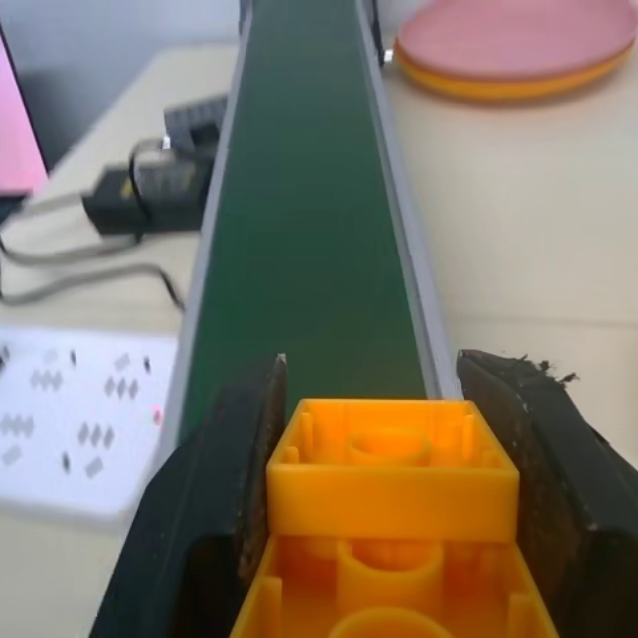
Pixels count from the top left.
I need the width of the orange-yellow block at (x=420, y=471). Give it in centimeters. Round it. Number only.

3

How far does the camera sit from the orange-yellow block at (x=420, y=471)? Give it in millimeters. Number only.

68

